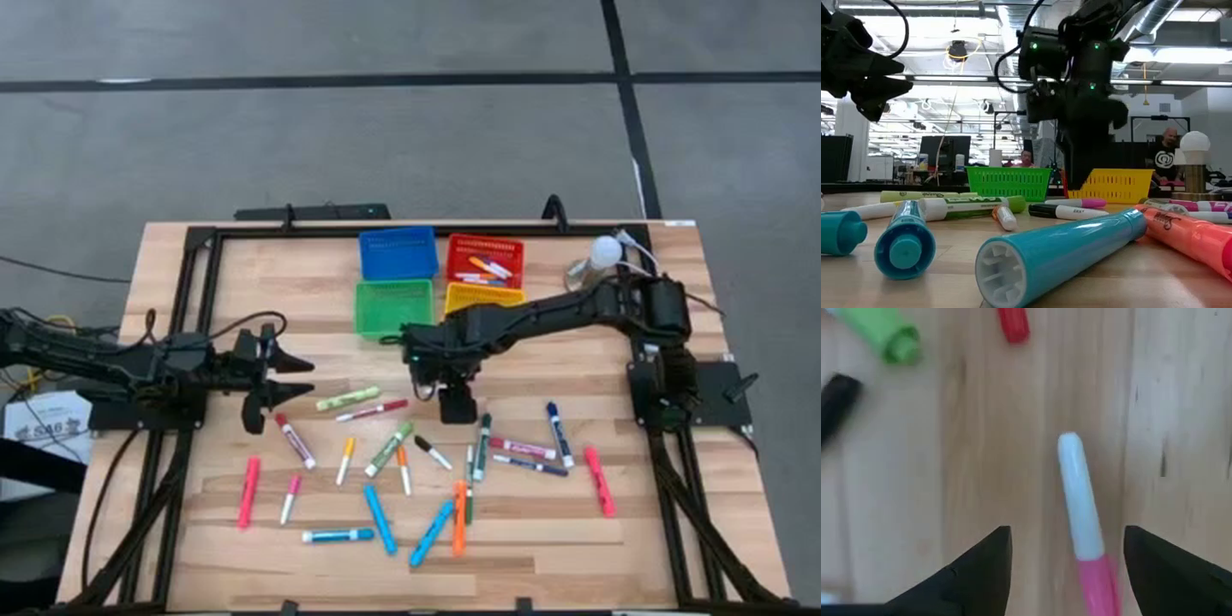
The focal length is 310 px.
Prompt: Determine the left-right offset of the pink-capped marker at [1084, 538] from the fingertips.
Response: right 0.8 cm

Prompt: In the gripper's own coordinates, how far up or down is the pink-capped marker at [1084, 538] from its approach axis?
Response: down 0.8 cm

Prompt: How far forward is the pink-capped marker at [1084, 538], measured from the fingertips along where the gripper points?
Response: about 1.1 cm

